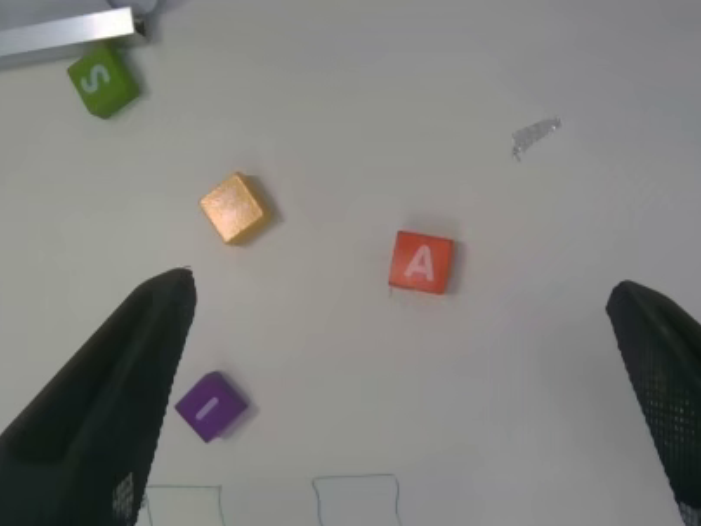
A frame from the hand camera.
What gripper opening do I need for the yellow block? Report lengths in cm.

The true width of the yellow block is 2.8 centimeters.

Quick one: depth of the yellow block? Report lengths in cm.

The yellow block appears at a camera distance of 31.5 centimeters.

